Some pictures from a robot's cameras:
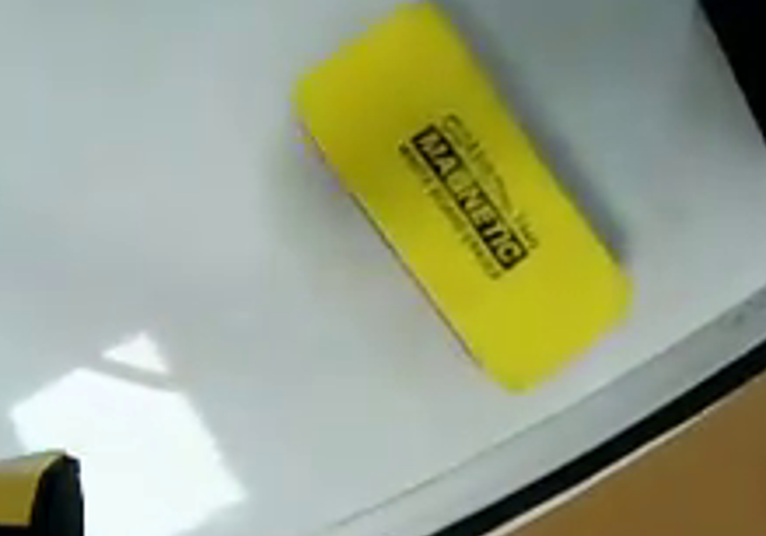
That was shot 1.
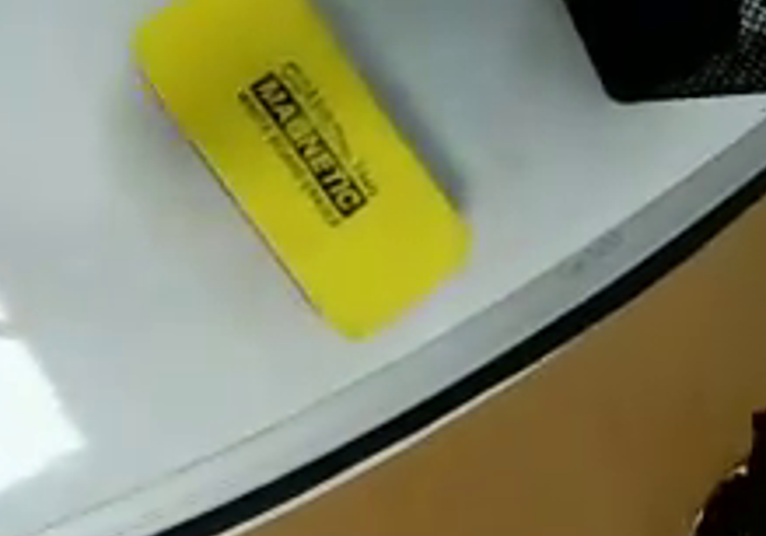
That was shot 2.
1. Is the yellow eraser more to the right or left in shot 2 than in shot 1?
Left
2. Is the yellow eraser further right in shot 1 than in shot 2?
Yes
